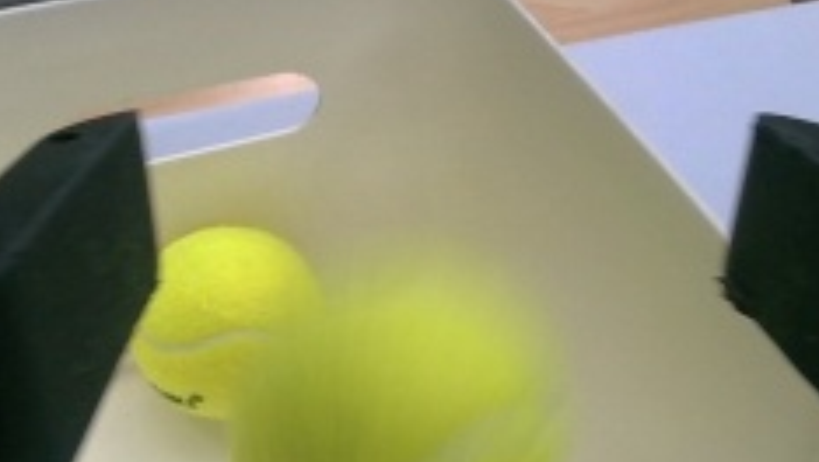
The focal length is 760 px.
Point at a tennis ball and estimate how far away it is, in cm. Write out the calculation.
Pixel: (239, 285)
Edges: (153, 382), (274, 236)
Span in pixels = √((274 − 153)² + (382 − 236)²) = 190 px
Physical span ≈ 6.1 cm
Depth = focal length × physical span ÷ span in pixels = 760 × 6.1 ÷ 190 = 24.4 cm
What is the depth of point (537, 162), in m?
0.220
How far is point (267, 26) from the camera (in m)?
0.227
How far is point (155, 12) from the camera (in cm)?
21.0
